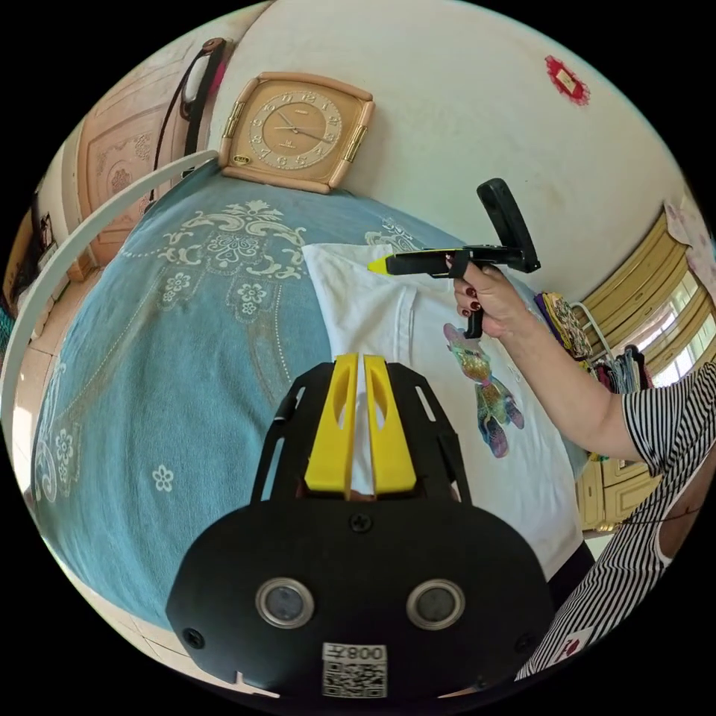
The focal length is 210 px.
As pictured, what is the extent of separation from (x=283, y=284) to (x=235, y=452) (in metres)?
0.333

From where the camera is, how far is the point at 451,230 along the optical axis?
3.443 ft

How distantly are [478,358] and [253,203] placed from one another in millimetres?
869

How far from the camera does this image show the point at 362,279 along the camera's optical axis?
1.692ft

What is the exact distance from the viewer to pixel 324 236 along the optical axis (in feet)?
1.822

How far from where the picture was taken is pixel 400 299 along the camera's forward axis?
0.533 m

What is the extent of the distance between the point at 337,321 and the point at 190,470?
0.357 metres

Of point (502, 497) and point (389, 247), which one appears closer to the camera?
point (502, 497)

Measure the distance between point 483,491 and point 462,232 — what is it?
1357 millimetres

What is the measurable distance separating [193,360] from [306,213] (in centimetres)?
61.1

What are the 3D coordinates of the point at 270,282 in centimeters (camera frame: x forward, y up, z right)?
(39.6, 17.1, -18.8)

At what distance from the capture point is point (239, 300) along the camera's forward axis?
347 millimetres

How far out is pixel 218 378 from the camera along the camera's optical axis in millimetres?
270

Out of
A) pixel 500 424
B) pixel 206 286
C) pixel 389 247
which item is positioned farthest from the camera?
pixel 389 247

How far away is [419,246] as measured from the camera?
2.541 feet

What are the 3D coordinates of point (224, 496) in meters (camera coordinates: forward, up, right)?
(0.201, -0.168, -0.173)

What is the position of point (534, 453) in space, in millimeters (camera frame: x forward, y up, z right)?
(451, -260, 510)

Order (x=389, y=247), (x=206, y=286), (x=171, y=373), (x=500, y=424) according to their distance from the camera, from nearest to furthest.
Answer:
(x=171, y=373), (x=206, y=286), (x=500, y=424), (x=389, y=247)

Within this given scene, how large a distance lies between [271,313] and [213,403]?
191 millimetres

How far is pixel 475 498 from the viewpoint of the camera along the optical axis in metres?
0.326

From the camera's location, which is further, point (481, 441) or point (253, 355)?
point (481, 441)

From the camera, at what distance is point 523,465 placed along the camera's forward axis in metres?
0.412
